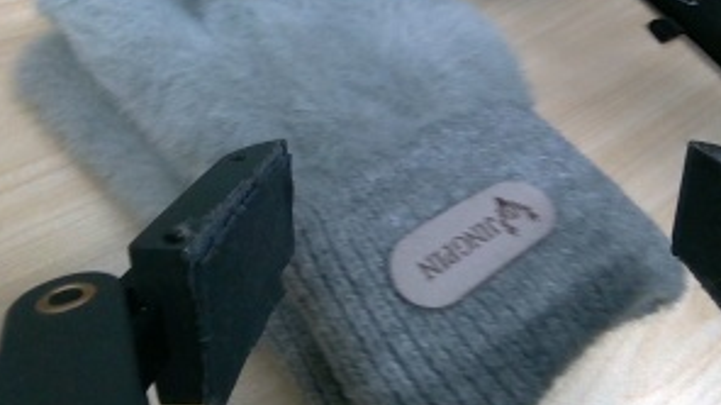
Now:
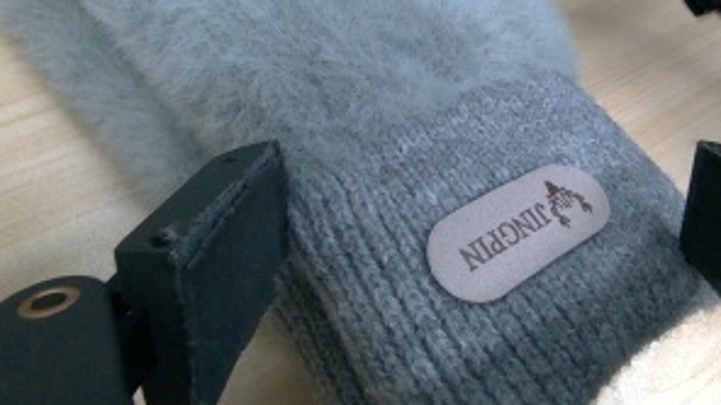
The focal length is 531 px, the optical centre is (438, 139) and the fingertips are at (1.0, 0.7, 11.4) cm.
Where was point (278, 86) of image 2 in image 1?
[258, 134]
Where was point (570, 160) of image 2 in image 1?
[521, 177]
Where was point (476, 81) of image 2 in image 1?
[433, 116]
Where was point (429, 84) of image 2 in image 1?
[391, 122]
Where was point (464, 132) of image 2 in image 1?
[424, 162]
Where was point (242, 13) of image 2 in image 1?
[226, 74]
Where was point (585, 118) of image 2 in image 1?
[537, 139]
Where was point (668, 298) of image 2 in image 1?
[615, 291]
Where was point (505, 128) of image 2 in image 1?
[462, 154]
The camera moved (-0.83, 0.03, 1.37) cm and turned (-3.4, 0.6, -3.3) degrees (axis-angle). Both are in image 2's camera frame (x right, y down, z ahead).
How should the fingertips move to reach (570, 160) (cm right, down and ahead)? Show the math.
Same point in image 1: (521, 177)
Lens distortion: small
With the camera's turn undone = (521, 177) rotated by (3.4, -0.6, 3.3) degrees = (514, 150)
Shift in x = 514 − 570 = -56 px
Pixels from centre = 514 − 438 = 76 px
Depth = (focal length × move right − pixels from centre × move ahead) / shift = (531 × (-0.83) − 76 × 1.37) / (-56) = (-440.73 − 104.12) / (-56) = -544.85 / (-56) = 9.7 cm
Right of the camera = (x − centre x) × depth / focal length = (570 − 438) × 9.7 / 531 = 2.4 cm
Down from the camera = (y − centre y) × depth / focal length = (160 − 139) × 9.7 / 531 = 0.4 cm
Offset = (right, down, depth) − fingertips = (2.4, 0.4, 9.7) − (1.0, 0.7, 11.4) = (1.4, -0.3, -1.7) cm
Between the fingers? yes
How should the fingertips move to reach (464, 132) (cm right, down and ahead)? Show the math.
Same point in image 1: (424, 162)
Lens distortion: small
With the camera's turn undone = (424, 162) rotated by (3.4, -0.6, 3.3) degrees = (418, 129)
Shift in x = 418 − 464 = -46 px
Pixels from centre = 418 − 438 = -20 px
Depth = (focal length × move right − pixels from centre × move ahead) / shift = (531 × (-0.83) − (-20) × 1.37) / (-46) = (-440.73 − (-27.4)) / (-46) = -413.33 / (-46) = 9.0 cm
Right of the camera = (x − centre x) × depth / focal length = (464 − 438) × 9.0 / 531 = 0.4 cm
Down from the camera = (y − centre y) × depth / focal length = (132 − 139) × 9.0 / 531 = -0.1 cm
Offset = (right, down, depth) − fingertips = (0.4, -0.1, 9.0) − (1.0, 0.7, 11.4) = (-0.6, -0.8, -2.4) cm
Between the fingers? maybe
